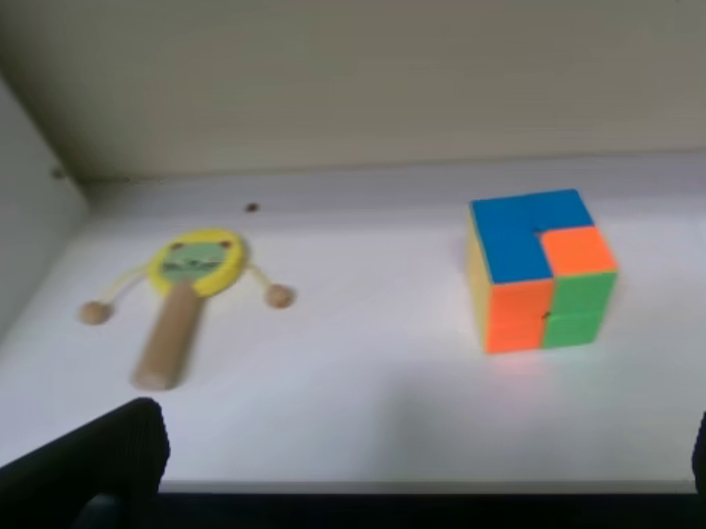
Along the tool axis, the cube @ <545, 273> sits beyond the tool tip by 101 mm.
Compared with the fingertips, the wooden rattle @ <180, 310> sits off to the side by 116 mm to the left.
The fingertips would draw level with the wooden rattle @ <180, 310> after a forward move of 134 mm.
The horizontal offset in the image from the tool tip to the cube @ <545, 273> is 54 mm to the right.
